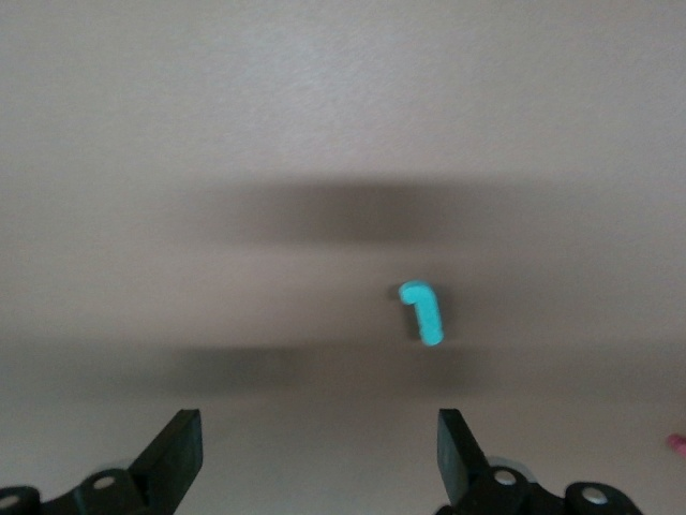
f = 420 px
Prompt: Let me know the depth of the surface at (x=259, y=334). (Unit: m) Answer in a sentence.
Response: The camera sees the surface at (x=259, y=334) at a depth of 0.214 meters.

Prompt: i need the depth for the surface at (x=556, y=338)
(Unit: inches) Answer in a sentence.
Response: Measured from the camera, the surface at (x=556, y=338) is 8.5 inches away.

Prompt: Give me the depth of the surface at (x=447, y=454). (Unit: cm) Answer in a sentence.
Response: The surface at (x=447, y=454) appears at a camera distance of 13.4 centimeters.

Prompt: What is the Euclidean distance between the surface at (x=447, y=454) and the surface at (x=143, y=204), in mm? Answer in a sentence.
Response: The real-world distance between the surface at (x=447, y=454) and the surface at (x=143, y=204) is approximately 168 millimeters.

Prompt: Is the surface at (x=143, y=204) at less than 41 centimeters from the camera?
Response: Yes.

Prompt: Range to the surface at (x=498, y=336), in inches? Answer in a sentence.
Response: The camera is separated from the surface at (x=498, y=336) by 8.4 inches.

